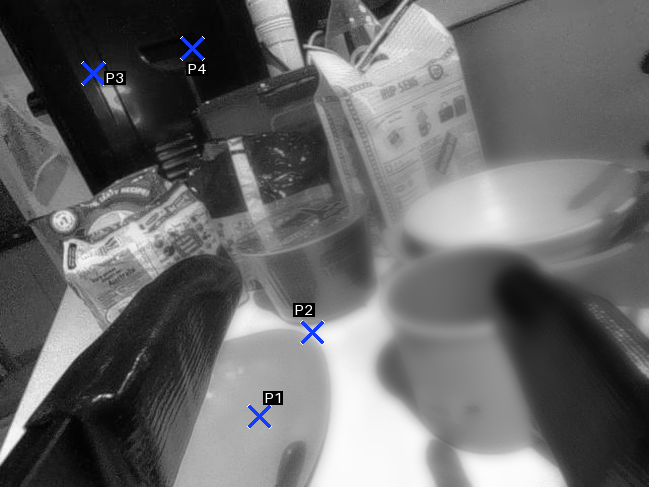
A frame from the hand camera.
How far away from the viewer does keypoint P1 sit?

27.2 cm

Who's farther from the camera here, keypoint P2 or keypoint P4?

keypoint P4

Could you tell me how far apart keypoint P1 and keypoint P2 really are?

9.8 cm

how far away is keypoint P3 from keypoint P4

12.1 cm

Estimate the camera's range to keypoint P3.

47.5 cm

